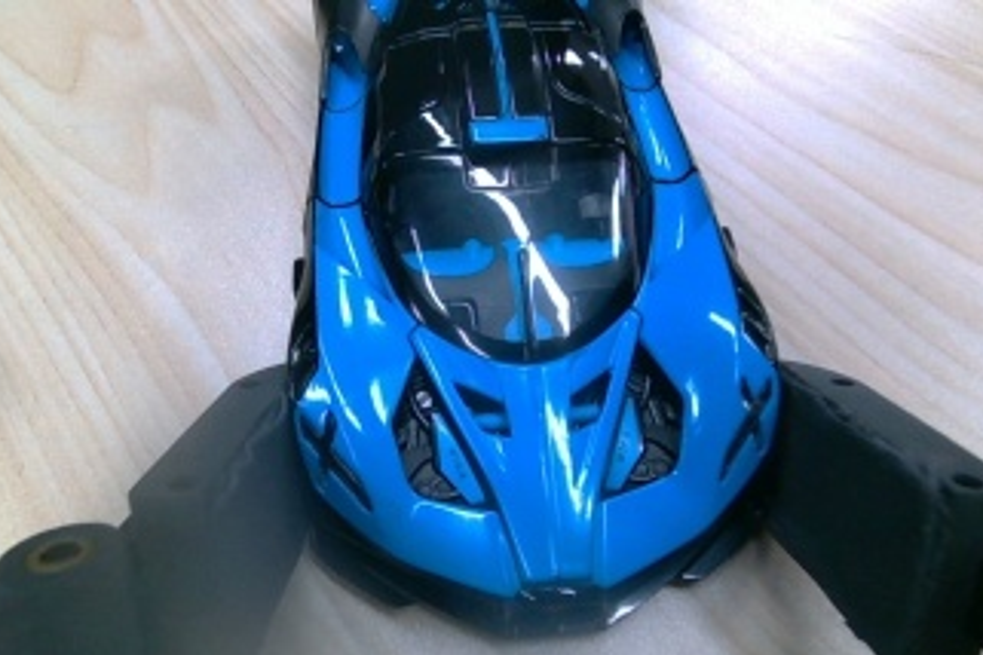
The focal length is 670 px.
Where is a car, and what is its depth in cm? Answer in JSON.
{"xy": [534, 378], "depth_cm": 7.6}
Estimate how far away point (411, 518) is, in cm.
7.4
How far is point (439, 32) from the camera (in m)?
0.09
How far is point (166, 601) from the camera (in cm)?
6.3
